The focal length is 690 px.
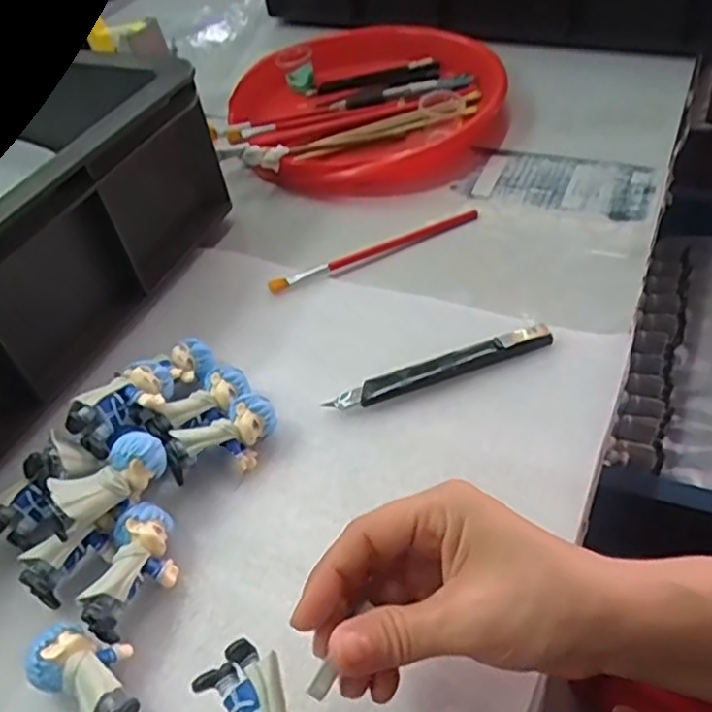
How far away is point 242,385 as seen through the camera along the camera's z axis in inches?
15.80

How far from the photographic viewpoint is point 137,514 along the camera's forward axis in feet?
1.110

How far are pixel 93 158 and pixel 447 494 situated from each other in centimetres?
29.2

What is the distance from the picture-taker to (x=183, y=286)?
0.505 metres

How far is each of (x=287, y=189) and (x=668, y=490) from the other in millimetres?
389

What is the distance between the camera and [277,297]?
48.2 centimetres

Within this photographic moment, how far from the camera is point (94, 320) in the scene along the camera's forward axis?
0.473m

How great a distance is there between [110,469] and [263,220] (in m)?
0.281

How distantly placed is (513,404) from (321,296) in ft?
0.513

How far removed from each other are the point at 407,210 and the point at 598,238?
14.8 cm

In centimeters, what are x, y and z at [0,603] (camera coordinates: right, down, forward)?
(-17.6, 12.3, 34.3)

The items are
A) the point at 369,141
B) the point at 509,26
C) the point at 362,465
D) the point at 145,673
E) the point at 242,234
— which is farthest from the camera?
the point at 509,26

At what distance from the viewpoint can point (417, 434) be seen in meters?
0.382

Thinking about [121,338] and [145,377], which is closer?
[145,377]

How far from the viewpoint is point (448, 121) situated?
2.012 feet

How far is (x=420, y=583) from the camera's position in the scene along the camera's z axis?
0.278 meters

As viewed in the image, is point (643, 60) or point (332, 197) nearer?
point (332, 197)

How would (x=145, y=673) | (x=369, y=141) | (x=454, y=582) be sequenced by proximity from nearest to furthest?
(x=454, y=582), (x=145, y=673), (x=369, y=141)

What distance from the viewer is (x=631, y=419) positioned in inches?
23.97

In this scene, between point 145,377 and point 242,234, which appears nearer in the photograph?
point 145,377

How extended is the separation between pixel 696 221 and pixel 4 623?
2.526ft

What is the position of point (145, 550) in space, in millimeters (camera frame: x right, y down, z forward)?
(-100, 92, 329)

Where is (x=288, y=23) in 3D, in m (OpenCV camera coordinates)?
(-0.081, -0.397, 0.828)
